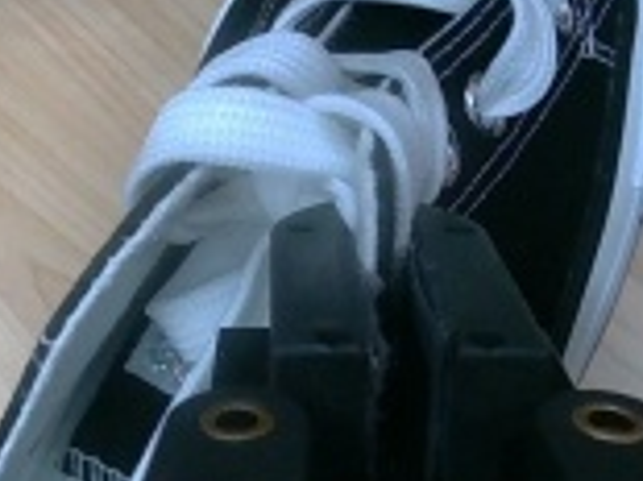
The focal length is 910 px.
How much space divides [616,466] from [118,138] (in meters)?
0.219

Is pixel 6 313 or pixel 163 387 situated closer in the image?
pixel 163 387

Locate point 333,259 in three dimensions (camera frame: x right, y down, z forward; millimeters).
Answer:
(1, 2, 95)

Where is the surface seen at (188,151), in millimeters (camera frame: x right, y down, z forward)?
(-17, -12, 117)

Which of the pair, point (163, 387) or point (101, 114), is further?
point (101, 114)

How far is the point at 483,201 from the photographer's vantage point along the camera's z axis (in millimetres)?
149

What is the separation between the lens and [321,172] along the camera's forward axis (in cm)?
11.7

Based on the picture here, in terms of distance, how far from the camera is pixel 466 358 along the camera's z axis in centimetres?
7.8

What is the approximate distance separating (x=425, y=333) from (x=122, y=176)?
190mm

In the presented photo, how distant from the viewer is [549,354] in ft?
0.261

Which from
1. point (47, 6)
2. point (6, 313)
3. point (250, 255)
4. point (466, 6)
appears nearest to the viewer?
point (250, 255)

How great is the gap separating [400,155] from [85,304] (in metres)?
0.049

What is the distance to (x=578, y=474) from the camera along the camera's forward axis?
67 millimetres

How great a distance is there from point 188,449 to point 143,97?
21.4cm

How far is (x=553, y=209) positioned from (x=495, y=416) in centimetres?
7.2

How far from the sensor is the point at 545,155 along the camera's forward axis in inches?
5.82

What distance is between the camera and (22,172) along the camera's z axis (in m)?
0.262

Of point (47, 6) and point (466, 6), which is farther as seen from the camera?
point (47, 6)

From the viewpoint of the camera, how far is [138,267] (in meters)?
0.129

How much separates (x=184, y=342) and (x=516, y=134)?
0.064 meters

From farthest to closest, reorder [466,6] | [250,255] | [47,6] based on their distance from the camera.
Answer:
[47,6] > [466,6] > [250,255]

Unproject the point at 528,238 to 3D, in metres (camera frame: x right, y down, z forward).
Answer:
(0.033, 0.000, 0.145)

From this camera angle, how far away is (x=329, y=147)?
0.117 m
